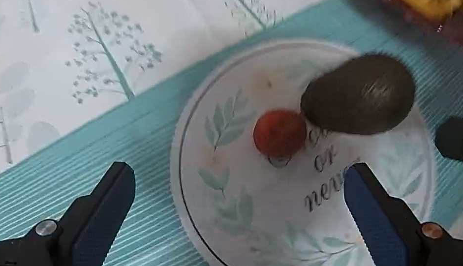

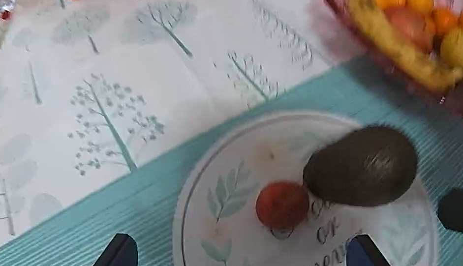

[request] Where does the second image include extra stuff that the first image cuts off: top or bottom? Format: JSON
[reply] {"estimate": "top"}
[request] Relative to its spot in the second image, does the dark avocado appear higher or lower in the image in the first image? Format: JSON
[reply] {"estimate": "higher"}
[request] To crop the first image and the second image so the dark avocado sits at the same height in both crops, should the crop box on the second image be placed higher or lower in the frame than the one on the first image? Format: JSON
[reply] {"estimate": "lower"}
